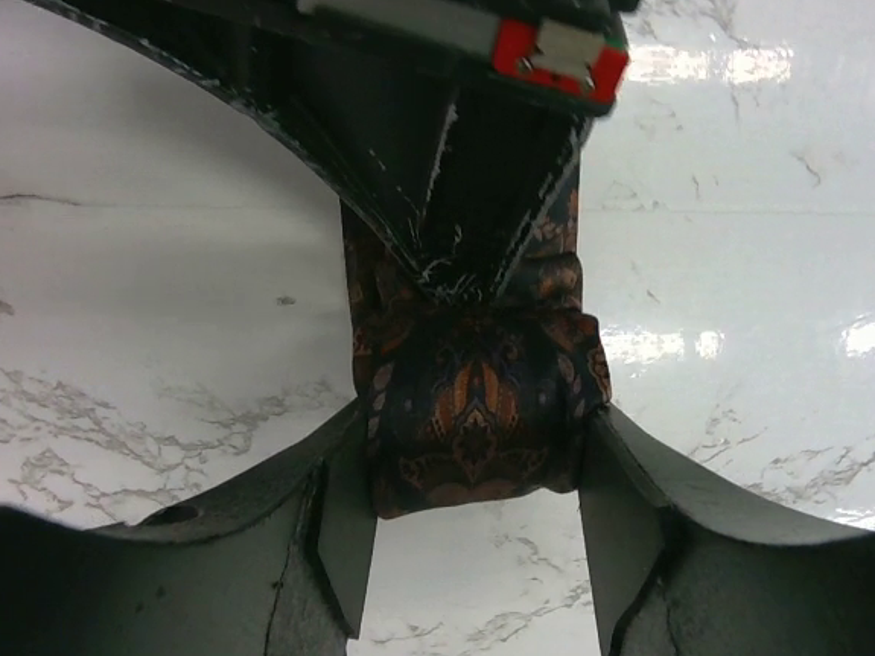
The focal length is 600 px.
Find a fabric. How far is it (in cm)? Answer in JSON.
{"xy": [478, 396], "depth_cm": 12.7}
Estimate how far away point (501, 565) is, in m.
0.203
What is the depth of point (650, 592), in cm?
8.1
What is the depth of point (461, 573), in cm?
20.2
